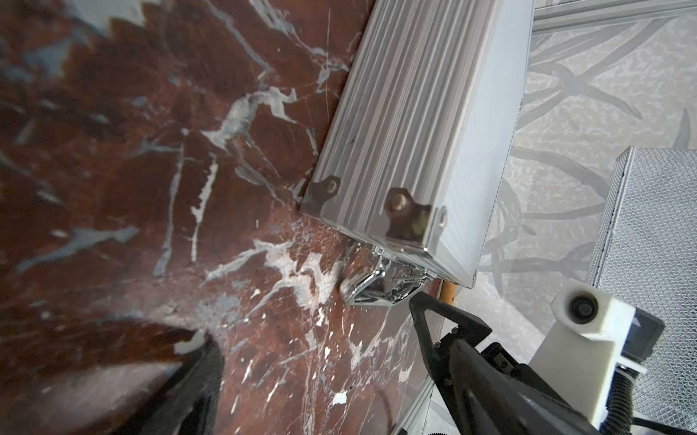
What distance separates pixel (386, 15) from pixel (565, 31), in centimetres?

It comes to 61.3 centimetres.

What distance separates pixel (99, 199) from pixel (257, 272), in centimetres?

It comes to 5.8 centimetres.

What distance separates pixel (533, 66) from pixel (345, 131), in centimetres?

It comes to 62.2 centimetres.

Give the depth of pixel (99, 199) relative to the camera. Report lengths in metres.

Close to 0.063 metres.

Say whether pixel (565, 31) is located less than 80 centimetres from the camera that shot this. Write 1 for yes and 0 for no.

1

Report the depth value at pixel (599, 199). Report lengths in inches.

About 17.7 inches.

